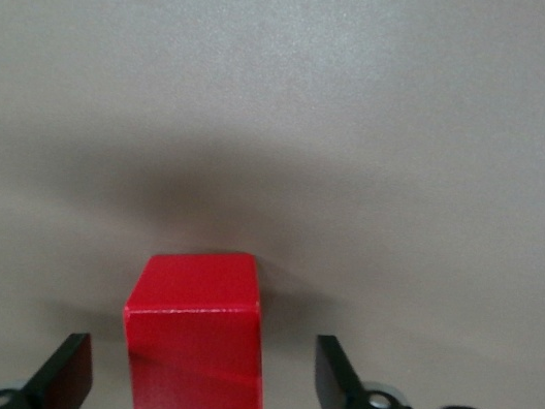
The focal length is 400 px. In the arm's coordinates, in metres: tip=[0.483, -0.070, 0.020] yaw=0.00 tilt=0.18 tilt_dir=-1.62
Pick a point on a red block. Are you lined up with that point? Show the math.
Red block: at (195, 340)
Spot straight below the gripper: (204, 345)
Offset right in the picture ≈ -0.001 m
Offset up in the picture ≈ 0.017 m
Picture right, in the arm's axes = (cos(yaw), sin(yaw)) = (cos(0.00), sin(0.00)) = (1.000, 0.000)
Picture up, in the arm's axes = (-sin(yaw), cos(yaw)) = (0.000, 1.000)
Move = offset right × picture right + offset up × picture up = -0.001 × (1.000, 0.000) + 0.017 × (0.000, 1.000) = (-0.001, 0.017) m
Target = tip + move = (0.483, -0.070) + (-0.001, 0.017) = (0.482, -0.053) m
Distance to move = √((-0.001)² + 0.017²) = 0.017 m
Lined up (within 0.02 m)? 0.017 < 0.02, so yes
